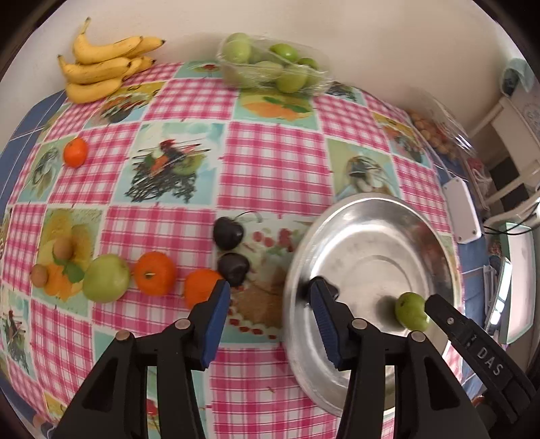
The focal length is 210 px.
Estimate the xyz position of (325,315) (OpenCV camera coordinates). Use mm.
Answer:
(27, 40, 91)

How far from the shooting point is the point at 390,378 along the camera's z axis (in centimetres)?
15.9

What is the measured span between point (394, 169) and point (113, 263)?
14.10 inches

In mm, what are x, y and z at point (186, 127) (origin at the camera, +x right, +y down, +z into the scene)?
(-102, -128, 217)

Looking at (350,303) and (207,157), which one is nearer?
(350,303)

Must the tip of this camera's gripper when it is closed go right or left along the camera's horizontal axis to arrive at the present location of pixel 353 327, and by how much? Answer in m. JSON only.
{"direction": "right", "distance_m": 0.035}

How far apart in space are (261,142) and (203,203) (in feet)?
0.334

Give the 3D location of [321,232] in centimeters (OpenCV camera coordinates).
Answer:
(4.5, 0.0, 17.2)

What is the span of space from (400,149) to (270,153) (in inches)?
9.35

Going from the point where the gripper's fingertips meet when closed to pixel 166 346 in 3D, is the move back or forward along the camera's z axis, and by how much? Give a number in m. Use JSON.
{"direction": "back", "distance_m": 0.069}

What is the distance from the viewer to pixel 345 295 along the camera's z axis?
18.6 cm

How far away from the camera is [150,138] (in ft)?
0.673

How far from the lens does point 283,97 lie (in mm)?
270

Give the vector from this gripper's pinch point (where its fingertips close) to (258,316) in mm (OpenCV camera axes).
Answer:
(-9, 37, 36)

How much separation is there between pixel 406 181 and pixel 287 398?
0.320 metres

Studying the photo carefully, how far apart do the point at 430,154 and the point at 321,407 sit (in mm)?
463

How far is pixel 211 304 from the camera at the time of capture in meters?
0.091

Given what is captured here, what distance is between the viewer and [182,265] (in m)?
0.169

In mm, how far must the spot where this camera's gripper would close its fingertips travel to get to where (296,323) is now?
45

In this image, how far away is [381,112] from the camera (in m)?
0.322

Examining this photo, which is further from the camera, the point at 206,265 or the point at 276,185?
the point at 276,185

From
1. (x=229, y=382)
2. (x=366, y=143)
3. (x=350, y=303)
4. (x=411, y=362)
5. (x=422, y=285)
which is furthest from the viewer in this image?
(x=366, y=143)

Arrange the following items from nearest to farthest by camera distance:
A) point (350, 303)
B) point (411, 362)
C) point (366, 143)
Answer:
point (411, 362) < point (350, 303) < point (366, 143)

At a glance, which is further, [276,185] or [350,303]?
[276,185]

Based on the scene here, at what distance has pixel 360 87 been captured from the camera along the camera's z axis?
33.6 centimetres

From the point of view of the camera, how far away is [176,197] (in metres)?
0.188

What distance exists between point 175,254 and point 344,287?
161 millimetres
